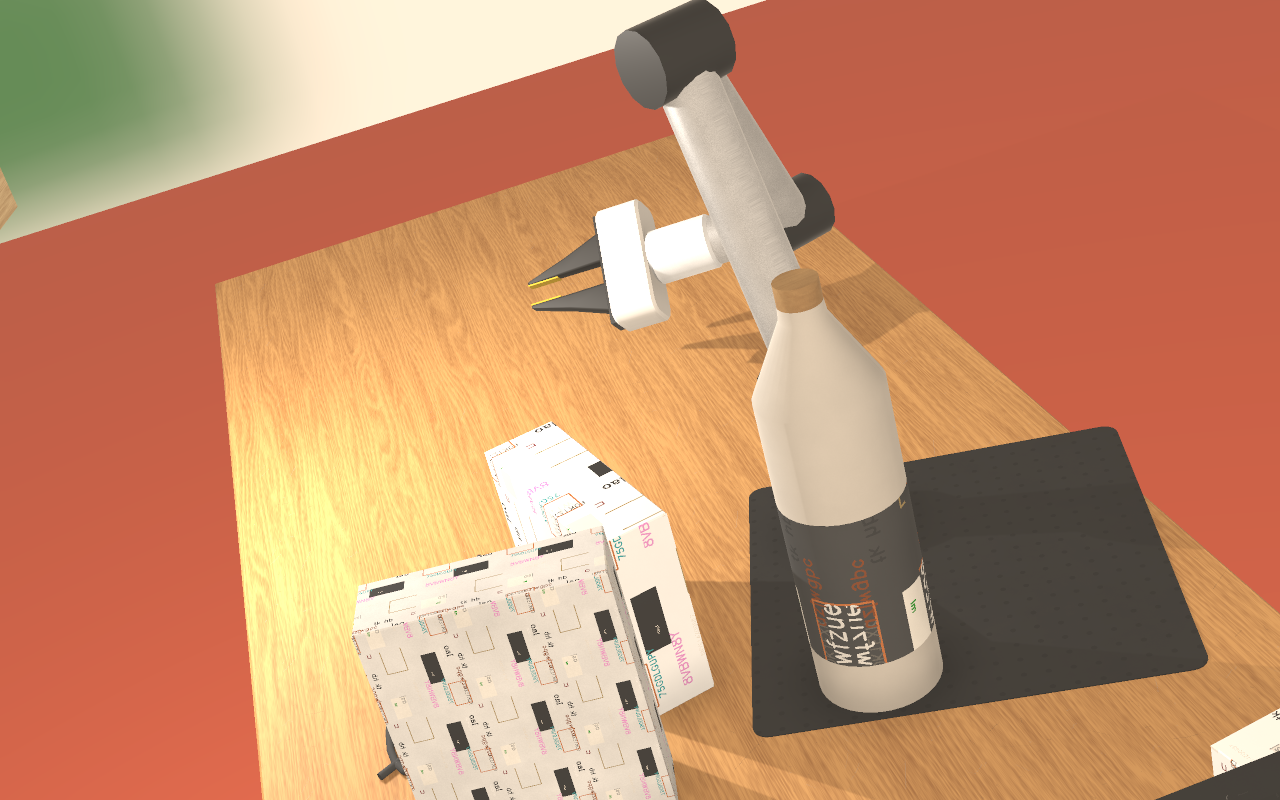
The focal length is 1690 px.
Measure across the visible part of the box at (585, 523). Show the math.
Real size ≈ 23.3 cm
Endpoints: (513, 439), (709, 668)
Size in pixels = √((709 − 513)² + (668 − 439)²) = 301 px
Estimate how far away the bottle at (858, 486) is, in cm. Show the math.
Real size ≈ 8.5 cm
Endpoints: (776, 503), (905, 477)
Size in pixels = √((905 − 776)² + (503 − 477)²) = 132 px
Depth = focal length × real size / size in pixels = 1690 × 8.5 / 132 = 108.8 cm
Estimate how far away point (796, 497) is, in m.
1.085
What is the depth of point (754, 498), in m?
1.433
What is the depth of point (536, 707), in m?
1.065
